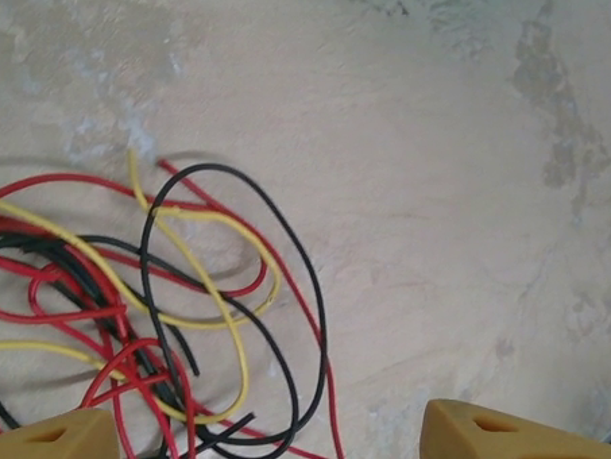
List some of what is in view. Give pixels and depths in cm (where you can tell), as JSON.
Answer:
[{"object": "tabletop", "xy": [441, 116], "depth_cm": 37.9}, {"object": "tangled cables", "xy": [124, 346]}]

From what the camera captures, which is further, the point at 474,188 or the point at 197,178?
the point at 474,188

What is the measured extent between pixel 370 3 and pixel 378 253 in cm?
16.0

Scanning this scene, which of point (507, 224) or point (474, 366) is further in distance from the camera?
point (507, 224)

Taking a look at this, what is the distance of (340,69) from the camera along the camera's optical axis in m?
0.32

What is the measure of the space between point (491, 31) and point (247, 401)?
0.34 meters

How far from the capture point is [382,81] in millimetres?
343

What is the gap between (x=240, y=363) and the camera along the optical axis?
0.26 metres

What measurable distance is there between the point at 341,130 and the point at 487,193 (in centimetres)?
14.8

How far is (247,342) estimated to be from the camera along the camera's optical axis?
26.4 cm

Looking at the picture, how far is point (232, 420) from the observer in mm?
255

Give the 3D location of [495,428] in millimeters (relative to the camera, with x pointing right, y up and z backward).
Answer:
(29, -30, -81)

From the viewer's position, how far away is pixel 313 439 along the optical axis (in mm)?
286

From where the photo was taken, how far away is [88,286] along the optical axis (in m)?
0.20

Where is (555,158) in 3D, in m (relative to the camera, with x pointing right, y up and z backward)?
(0.215, 0.061, -0.474)

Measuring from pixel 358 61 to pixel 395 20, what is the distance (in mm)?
51

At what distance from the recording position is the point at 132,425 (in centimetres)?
22.4
